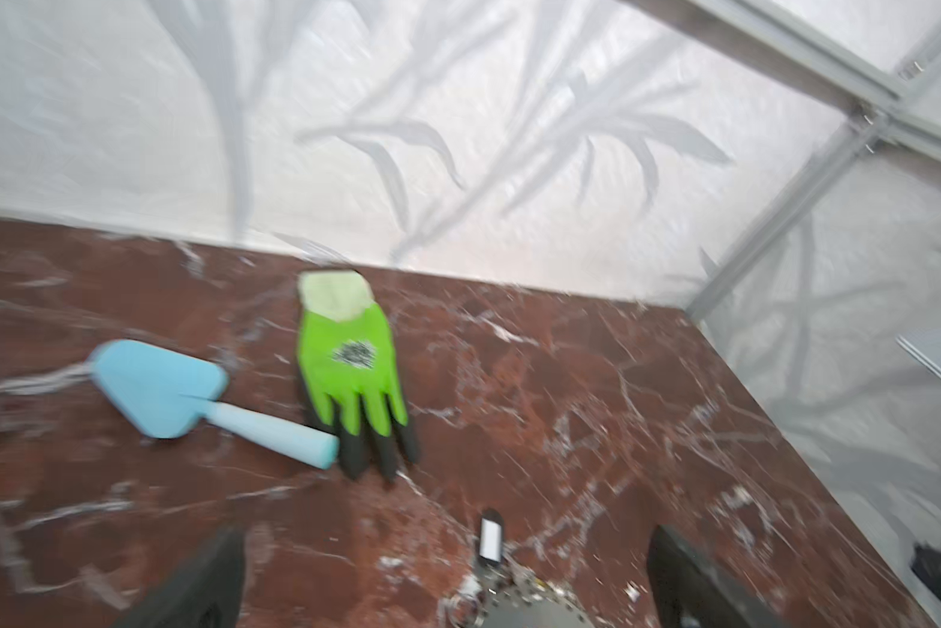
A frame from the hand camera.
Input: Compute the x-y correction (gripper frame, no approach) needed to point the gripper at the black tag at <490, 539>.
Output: 1.7 inches right and 8.9 inches down
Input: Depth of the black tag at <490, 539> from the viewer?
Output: 13.7 inches
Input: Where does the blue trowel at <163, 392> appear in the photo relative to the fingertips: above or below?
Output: above
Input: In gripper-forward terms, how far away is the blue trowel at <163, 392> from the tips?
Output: 8.3 inches
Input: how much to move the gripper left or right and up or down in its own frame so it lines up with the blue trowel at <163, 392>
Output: 8.8 inches left and 4.2 inches down
